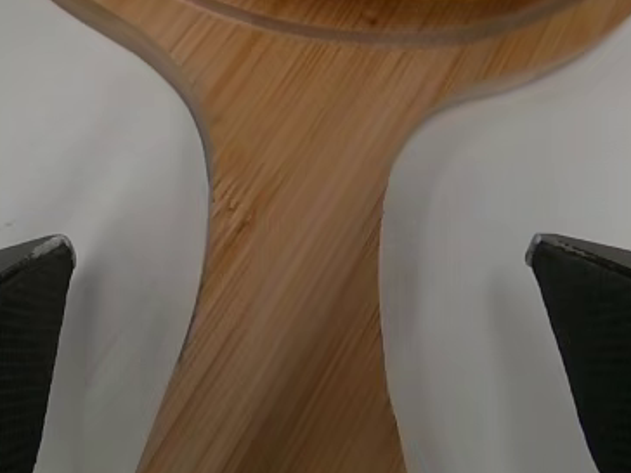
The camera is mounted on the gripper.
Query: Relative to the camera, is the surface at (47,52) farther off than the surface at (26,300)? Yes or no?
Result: Yes.
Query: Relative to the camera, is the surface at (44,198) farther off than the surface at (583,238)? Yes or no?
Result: No.
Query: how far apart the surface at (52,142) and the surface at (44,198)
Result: 1.2 cm.
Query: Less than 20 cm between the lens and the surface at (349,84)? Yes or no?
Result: Yes.
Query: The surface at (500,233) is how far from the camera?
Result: 13.9 cm.
